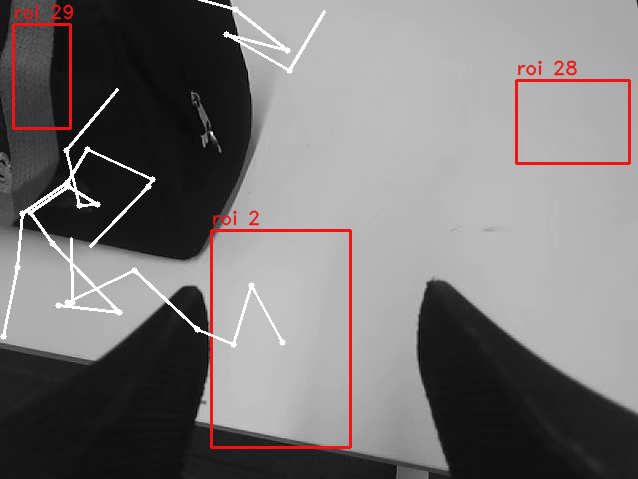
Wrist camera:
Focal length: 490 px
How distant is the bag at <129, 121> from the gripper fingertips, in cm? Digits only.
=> 21.1
